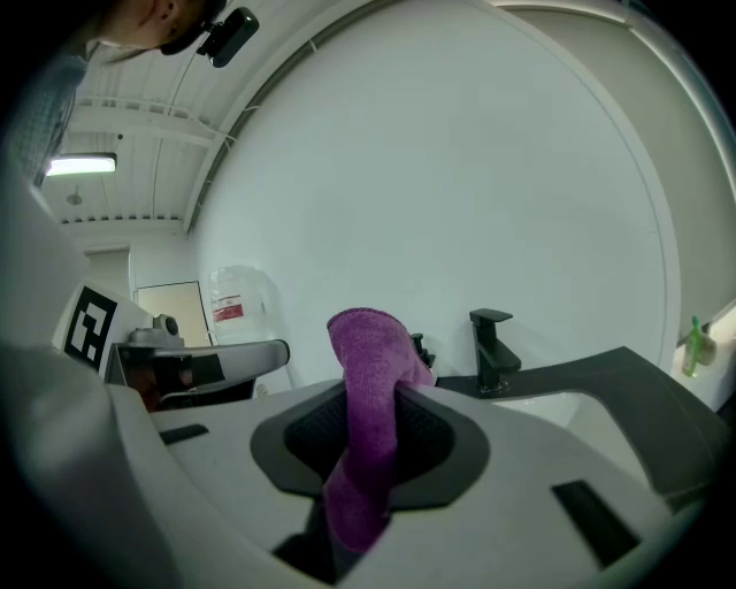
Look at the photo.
Question: Taking pixel (519, 396) as the closer one, how much farther is pixel (469, 362)?
A. 280 millimetres
B. 58 millimetres
C. 128 millimetres
Answer: C.

Question: Tell me whether pixel (453, 251) is closer to the camera than the cloth at (366, 381).
A. Yes
B. No
Answer: B.

Question: Give the 3D distance separating pixel (255, 185) and the cloth at (366, 381).
A. 1918 millimetres
B. 1214 millimetres
C. 768 millimetres
D. 3030 millimetres
Answer: B.

Question: Which of pixel (330, 308) or pixel (392, 389) is the shorter distance from the camera?
A. pixel (392, 389)
B. pixel (330, 308)
Answer: A.

Question: From pixel (469, 362), how far is pixel (392, 389)?
A. 211 millimetres
B. 434 millimetres
Answer: B.

Question: Not the pixel distance, the real one: how far is pixel (453, 251) from pixel (519, 396)?
A. 650 millimetres
B. 379 millimetres
C. 1115 millimetres
Answer: B.

Question: From where this photo was taken, how far away is pixel (326, 407)?
A. 105 millimetres
B. 51 millimetres
C. 74 millimetres
D. 151 millimetres
Answer: C.

